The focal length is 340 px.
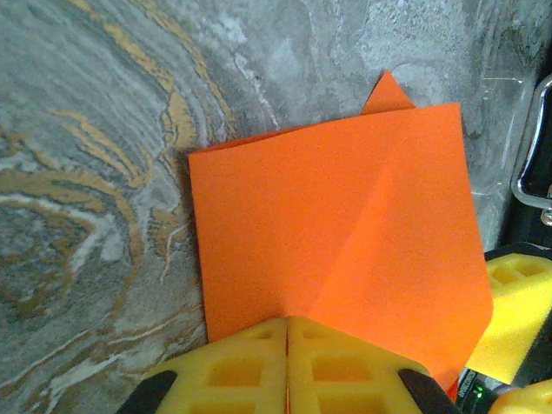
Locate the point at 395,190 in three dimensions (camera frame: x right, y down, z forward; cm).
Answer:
(4.0, -0.6, 11.3)

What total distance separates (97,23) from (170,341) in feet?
0.186

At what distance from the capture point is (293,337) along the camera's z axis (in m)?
0.076

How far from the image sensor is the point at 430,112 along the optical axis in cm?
11.6

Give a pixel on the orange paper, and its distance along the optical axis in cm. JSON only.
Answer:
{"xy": [328, 224], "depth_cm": 9.2}

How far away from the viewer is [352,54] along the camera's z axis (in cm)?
8.8

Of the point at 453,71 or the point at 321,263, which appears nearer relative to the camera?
the point at 321,263

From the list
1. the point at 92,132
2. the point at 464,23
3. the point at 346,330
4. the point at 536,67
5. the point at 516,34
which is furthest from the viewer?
the point at 536,67

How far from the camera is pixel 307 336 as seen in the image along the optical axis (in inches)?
3.10

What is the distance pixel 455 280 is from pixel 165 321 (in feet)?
0.368

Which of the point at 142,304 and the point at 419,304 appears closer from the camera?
the point at 142,304

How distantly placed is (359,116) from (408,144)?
0.028 m

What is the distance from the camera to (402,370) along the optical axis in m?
0.062

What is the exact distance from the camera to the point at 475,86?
0.536ft

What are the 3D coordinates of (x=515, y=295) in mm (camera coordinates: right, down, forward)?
(92, 34, 128)

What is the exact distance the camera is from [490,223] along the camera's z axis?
266 mm

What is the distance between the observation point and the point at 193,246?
0.067 m

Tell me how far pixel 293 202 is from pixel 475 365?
120 mm
